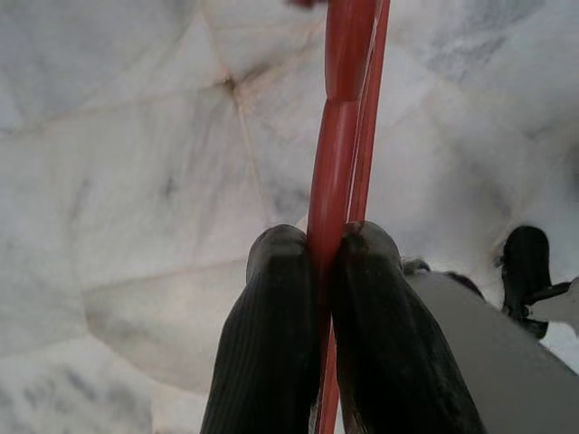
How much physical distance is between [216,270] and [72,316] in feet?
0.955

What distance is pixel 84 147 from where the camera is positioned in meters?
0.670

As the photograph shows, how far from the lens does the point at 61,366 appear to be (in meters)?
0.692

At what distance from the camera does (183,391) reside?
678 mm

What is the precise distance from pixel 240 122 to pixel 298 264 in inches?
24.08

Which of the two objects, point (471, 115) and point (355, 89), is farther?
point (471, 115)

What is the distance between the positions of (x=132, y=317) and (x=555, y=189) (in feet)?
2.560

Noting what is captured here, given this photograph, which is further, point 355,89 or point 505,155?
point 505,155

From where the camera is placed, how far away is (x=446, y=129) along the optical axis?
0.630 metres

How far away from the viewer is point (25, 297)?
0.690 metres

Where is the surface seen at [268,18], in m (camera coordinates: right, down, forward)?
(-0.046, -0.346, 0.642)

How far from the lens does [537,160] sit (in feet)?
2.048

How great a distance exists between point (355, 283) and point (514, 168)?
0.671 meters

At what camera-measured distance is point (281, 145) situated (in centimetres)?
64.7

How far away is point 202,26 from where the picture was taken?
25.54 inches

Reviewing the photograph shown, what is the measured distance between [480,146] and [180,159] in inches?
20.62

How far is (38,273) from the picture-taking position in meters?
0.686

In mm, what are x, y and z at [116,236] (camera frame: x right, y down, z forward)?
(-327, 38, 673)

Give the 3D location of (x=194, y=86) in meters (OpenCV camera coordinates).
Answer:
(-0.177, -0.231, 0.653)

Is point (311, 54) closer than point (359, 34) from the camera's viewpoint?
No

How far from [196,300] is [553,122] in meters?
0.692
